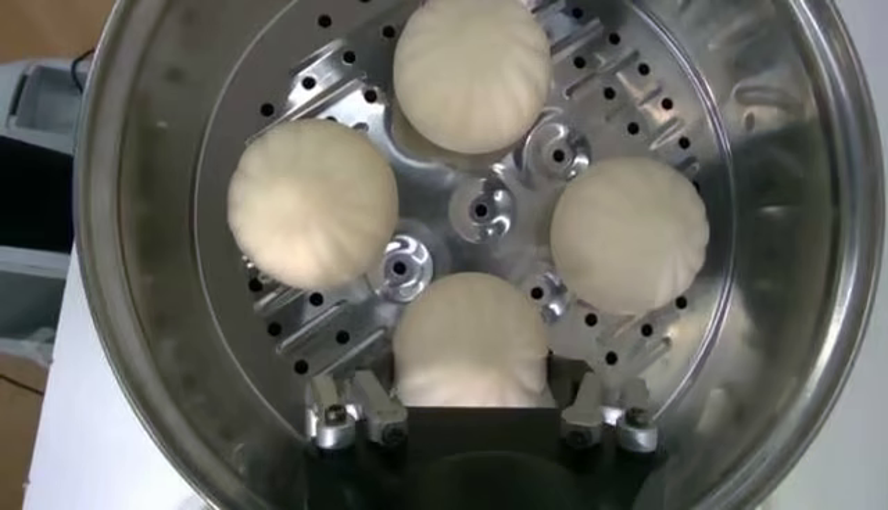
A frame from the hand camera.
Operator: How wide does the others seen at (312, 204) measure, in metres?
Robot: 0.074 m.
Operator: Camera distance of the steamer seen at (153, 166), in metres?
Robot: 0.182 m.
